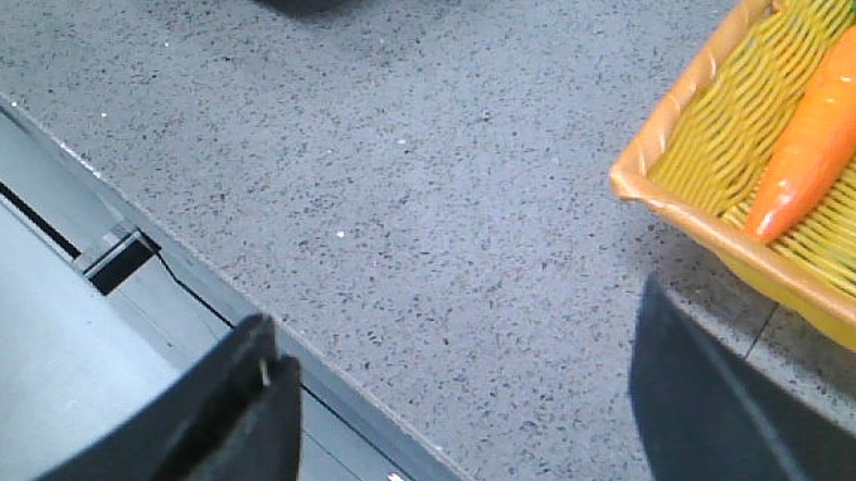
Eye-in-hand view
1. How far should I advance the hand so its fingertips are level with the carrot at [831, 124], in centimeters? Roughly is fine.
Around 22 centimeters to go.
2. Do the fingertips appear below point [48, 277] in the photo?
Yes.
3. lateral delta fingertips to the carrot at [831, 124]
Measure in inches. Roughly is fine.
Roughly 7 inches to the right.
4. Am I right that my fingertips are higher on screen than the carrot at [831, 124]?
No.
